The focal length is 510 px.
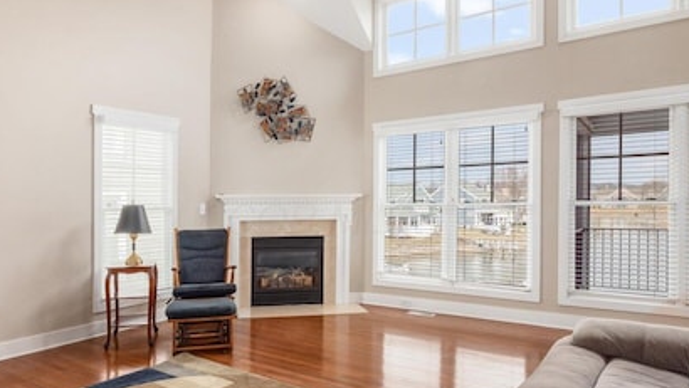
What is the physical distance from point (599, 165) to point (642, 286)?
1.24 meters

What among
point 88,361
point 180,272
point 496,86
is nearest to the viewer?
point 88,361

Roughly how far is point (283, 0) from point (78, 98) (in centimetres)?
273

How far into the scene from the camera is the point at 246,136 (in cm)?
587

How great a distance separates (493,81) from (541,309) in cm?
248

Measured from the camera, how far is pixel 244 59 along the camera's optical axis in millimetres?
5882

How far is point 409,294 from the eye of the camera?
241 inches

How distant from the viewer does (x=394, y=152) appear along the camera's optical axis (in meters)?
6.42

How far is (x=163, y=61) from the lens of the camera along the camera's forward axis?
518 centimetres

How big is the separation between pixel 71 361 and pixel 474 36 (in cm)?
520

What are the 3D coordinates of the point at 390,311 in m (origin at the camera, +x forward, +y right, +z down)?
(5.89, 0.52, 1.37)

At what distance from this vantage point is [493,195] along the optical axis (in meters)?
5.81

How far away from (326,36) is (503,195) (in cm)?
283

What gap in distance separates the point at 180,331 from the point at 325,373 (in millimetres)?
1404

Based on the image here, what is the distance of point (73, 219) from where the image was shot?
4.36 metres

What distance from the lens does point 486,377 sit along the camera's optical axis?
3.79m

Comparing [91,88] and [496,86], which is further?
[496,86]

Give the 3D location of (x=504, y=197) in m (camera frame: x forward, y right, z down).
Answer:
(5.75, 1.74, 0.05)

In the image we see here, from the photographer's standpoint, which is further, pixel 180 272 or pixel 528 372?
pixel 180 272

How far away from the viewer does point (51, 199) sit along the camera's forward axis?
4189mm

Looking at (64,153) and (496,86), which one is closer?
(64,153)

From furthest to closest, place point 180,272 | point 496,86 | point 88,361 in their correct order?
1. point 496,86
2. point 180,272
3. point 88,361

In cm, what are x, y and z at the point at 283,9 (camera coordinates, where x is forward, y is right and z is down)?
(610, -75, -218)
